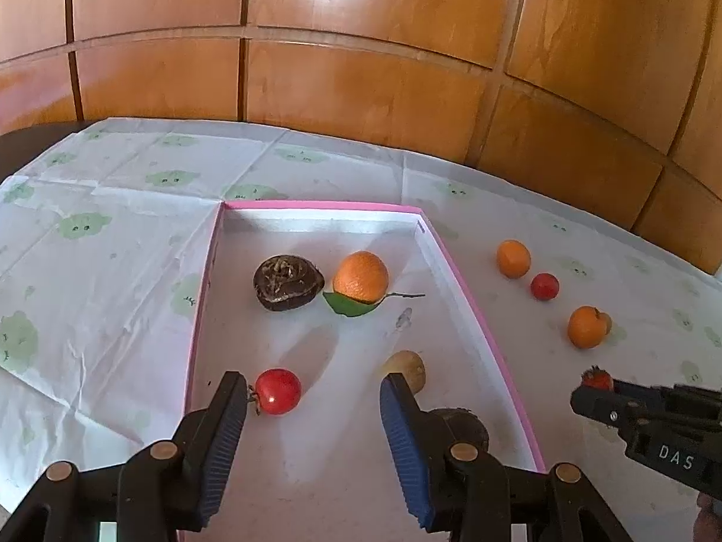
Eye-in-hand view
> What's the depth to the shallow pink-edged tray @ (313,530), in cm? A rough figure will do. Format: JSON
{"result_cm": 16}
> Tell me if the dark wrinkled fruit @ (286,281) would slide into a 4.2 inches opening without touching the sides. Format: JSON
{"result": true}
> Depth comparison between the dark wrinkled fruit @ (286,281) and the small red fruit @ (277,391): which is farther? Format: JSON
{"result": "dark wrinkled fruit"}
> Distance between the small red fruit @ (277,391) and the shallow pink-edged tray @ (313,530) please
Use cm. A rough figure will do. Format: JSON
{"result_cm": 8}
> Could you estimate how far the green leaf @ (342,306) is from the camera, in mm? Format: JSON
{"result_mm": 256}
